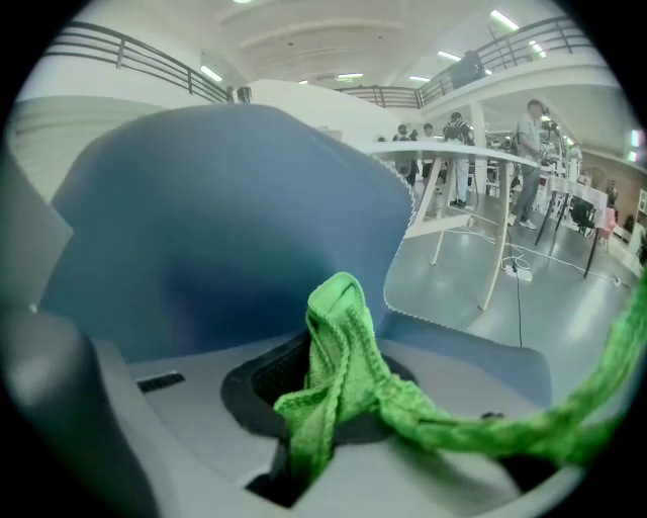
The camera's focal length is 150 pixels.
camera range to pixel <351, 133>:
268.8 centimeters.
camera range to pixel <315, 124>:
254.2 centimeters.
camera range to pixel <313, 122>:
251.9 centimeters.
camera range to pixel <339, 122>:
256.8 centimeters.
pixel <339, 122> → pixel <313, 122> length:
53.0 centimeters.
